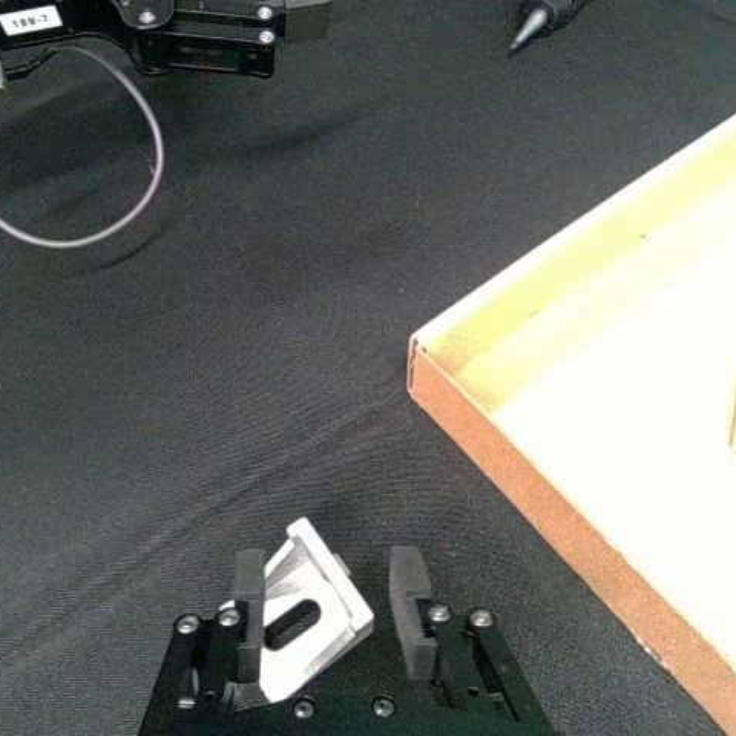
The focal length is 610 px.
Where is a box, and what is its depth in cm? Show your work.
Pixel: (584, 374)
Edges: (431, 414), (733, 414)
Span in pixels = 733 − 431 = 302 px
Actual span ≈ 11.1 cm
Depth = focal length × actual span / span in pixels = 610 × 11.1 / 302 = 22.4 cm
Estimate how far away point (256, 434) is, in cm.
24.0
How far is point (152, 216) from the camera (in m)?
0.303
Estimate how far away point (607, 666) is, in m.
0.188
